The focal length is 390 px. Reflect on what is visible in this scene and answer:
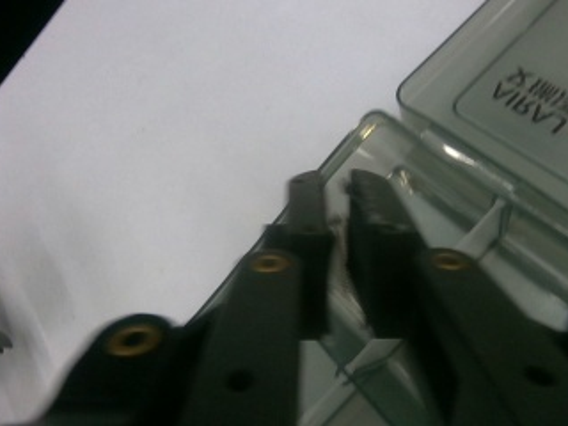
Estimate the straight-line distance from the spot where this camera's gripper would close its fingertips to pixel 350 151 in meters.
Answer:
0.031

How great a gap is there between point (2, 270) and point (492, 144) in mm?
303

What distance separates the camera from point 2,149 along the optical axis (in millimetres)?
310

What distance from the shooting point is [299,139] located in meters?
0.182

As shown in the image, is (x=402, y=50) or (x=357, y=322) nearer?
(x=357, y=322)

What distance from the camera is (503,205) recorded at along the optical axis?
9.9cm

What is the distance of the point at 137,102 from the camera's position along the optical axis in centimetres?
24.7

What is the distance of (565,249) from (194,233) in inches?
6.17

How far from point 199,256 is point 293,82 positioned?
98 millimetres

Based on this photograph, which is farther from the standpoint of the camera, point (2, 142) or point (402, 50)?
point (2, 142)

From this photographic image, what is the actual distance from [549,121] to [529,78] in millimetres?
17

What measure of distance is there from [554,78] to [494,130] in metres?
0.026

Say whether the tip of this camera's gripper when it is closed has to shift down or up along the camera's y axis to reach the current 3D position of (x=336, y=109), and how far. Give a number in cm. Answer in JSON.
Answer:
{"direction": "up", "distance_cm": 5.4}

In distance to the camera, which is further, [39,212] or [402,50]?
[39,212]

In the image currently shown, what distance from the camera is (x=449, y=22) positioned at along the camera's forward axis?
16.1cm

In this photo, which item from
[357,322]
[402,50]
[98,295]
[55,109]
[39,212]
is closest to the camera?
[357,322]

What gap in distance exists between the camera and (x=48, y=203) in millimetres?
265

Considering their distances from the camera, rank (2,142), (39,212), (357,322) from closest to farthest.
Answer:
(357,322)
(39,212)
(2,142)

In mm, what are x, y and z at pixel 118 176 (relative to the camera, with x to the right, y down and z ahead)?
(-99, -22, 238)

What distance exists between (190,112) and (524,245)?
0.584ft

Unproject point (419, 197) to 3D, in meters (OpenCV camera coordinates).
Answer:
(0.053, -0.006, 0.148)

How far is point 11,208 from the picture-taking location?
28.4cm

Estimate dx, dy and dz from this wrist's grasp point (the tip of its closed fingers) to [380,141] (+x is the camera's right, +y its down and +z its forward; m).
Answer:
(0.021, -0.034, 0.033)

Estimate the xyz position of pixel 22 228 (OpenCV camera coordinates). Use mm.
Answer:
(-178, 10, 272)

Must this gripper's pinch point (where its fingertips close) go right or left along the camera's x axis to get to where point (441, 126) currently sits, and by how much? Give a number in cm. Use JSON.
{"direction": "right", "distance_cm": 3.8}

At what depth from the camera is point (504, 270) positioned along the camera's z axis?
12.8 cm

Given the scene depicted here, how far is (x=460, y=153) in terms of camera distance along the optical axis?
4.90 inches
